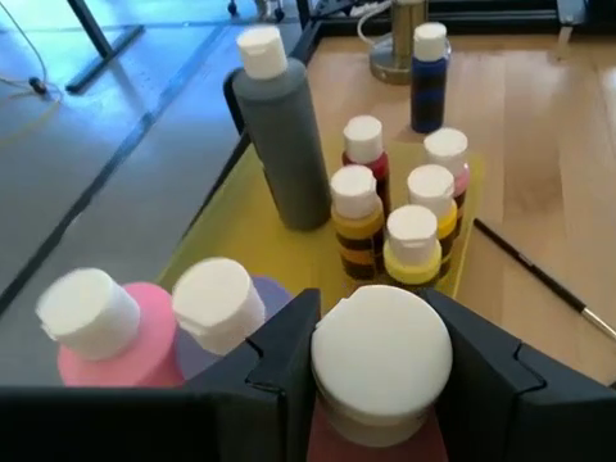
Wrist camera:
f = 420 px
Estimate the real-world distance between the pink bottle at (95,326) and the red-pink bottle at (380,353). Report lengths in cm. 11.1 cm
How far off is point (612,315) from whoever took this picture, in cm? 26.8 cm
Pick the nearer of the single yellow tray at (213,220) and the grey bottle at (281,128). the grey bottle
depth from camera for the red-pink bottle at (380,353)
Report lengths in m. 0.079 m
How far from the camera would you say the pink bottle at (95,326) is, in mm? 146 mm
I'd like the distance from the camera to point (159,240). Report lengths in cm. 155.8 cm
